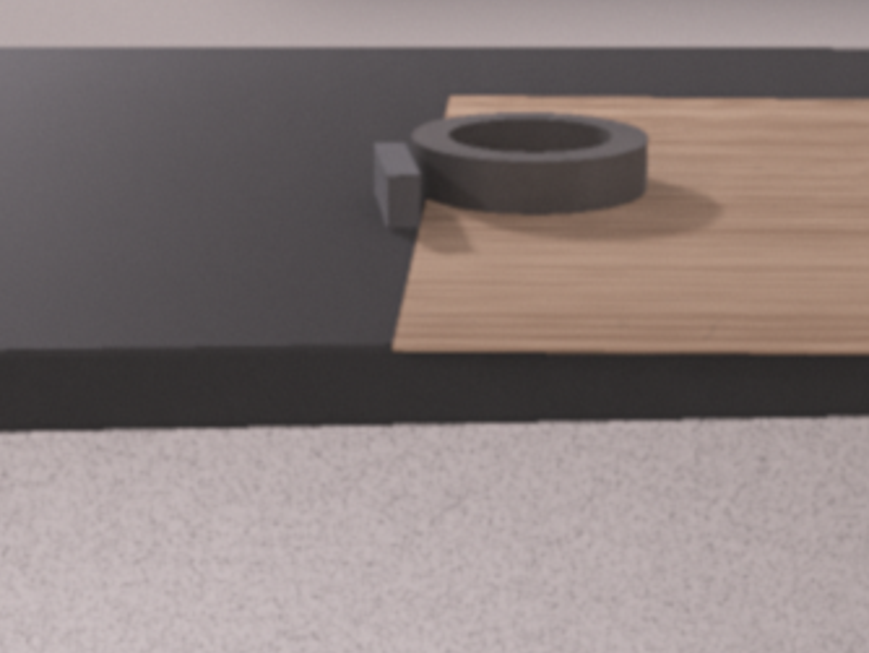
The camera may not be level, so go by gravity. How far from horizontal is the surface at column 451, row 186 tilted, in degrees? ~90 deg
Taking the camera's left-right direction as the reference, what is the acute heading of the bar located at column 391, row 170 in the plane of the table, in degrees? ~83 deg
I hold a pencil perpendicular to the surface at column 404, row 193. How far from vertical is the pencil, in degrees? ~90 deg
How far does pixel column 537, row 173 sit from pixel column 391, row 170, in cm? ~6 centimetres
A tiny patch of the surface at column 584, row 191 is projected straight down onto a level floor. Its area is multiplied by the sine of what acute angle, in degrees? ~0 deg
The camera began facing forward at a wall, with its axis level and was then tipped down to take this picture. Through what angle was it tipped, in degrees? ~19 deg
